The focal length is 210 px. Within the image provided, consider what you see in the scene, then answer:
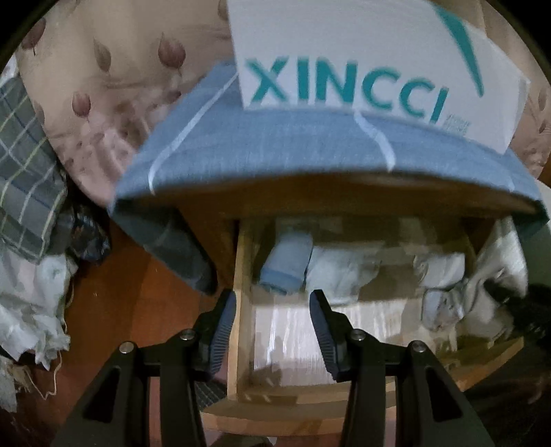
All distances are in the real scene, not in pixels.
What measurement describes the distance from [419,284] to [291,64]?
319 millimetres

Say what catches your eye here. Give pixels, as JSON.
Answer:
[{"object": "checked cloth", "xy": [24, 172]}]

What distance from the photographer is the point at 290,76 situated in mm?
119

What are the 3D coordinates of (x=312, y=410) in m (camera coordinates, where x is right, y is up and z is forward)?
(0.035, -0.152, 0.136)

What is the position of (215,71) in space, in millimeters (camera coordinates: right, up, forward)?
(-91, 262, 252)

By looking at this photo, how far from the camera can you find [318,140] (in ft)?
0.321

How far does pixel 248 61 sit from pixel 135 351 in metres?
0.179

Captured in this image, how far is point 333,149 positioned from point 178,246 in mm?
193

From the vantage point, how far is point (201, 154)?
0.102 meters

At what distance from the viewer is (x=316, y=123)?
11.6 cm

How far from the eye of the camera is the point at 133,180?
0.105 metres

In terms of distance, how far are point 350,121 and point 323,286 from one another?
0.662ft

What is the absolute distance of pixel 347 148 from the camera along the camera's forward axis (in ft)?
0.305

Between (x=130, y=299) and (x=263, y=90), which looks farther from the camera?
(x=130, y=299)

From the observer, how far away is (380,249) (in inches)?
12.35

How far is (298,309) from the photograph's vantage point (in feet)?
0.910

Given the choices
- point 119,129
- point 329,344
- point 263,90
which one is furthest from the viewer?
point 119,129
